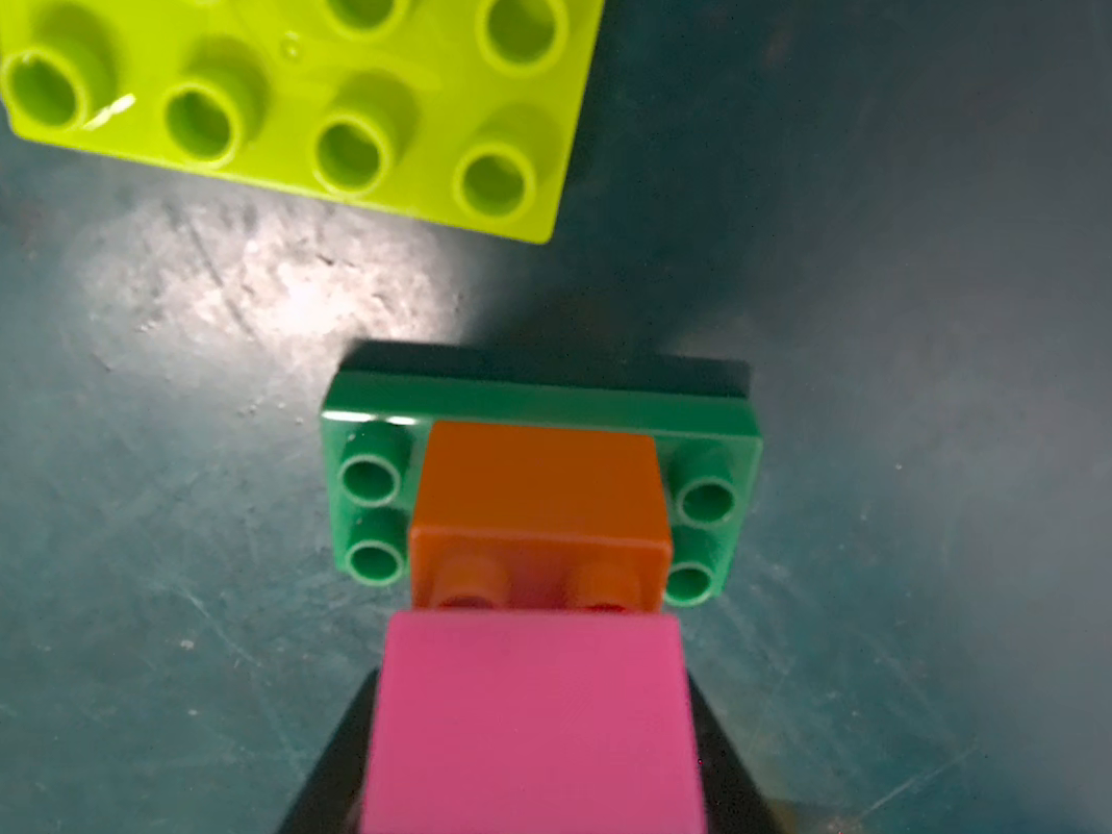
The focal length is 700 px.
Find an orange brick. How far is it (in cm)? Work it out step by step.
Position in the image: (538, 522)
Edge pixels: (413, 514), (667, 518)
Size in the image = √((667 - 413)² + (518 - 514)²) = 254 px
Actual size ≈ 3.1 cm
Distance from the camera = focal length × actual size / size in the image = 700 × 3.1 / 254 = 8.5 cm
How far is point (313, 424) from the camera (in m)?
0.113
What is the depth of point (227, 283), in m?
0.101
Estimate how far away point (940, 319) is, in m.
0.101
